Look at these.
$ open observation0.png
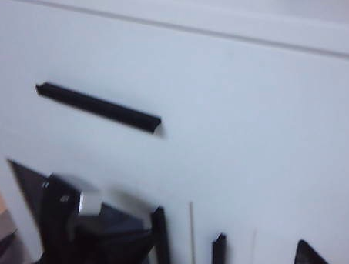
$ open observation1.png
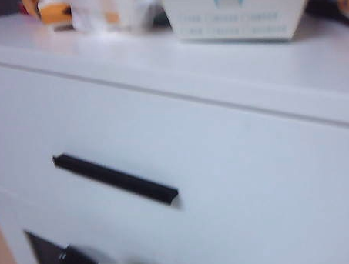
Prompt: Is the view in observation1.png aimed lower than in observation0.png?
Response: no

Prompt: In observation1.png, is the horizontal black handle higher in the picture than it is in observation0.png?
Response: no

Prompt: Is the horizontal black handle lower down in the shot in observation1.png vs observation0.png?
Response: yes

